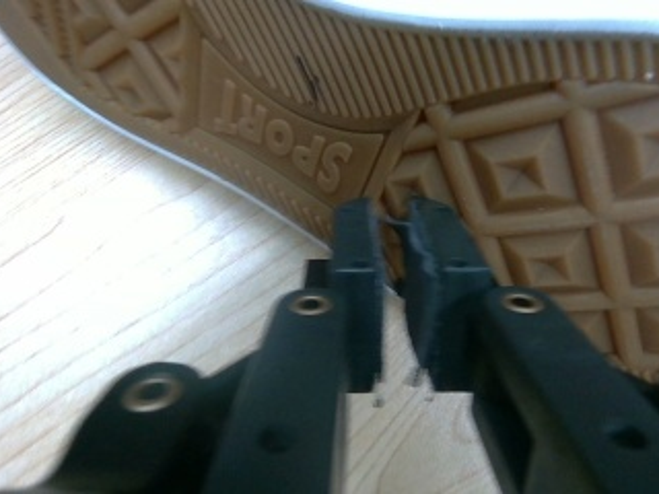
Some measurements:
how much further back is pixel column 159, row 194 compared to pixel column 186, row 418
[a] 2 in [b] 7 in [c] 1 in [d] 4 in

d

how much further back is pixel column 31, row 91 compared to pixel column 544, row 258
[a] 1 in [b] 3 in

b

How far back from the lens is pixel column 58, row 418?
[a] 5 in [b] 3 in

a

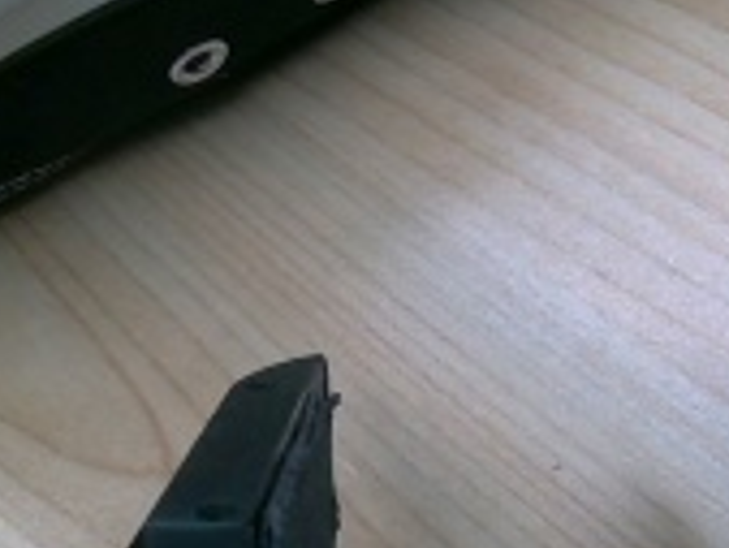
How far back from the lens is pixel column 562, row 295?
[a] 5 in [b] 28 in [c] 9 in [d] 16 in

a

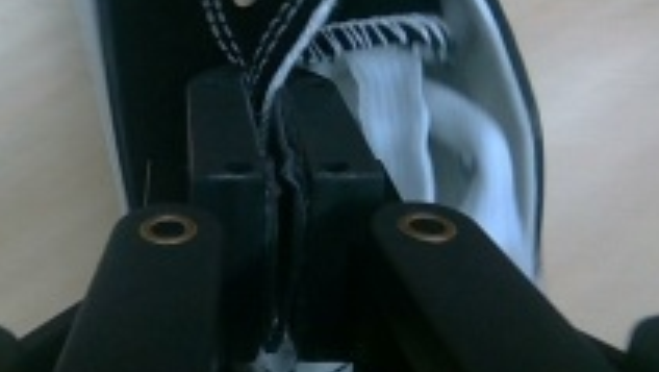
How far back from the lens is pixel column 407, row 242?
[a] 3 in [b] 1 in

a

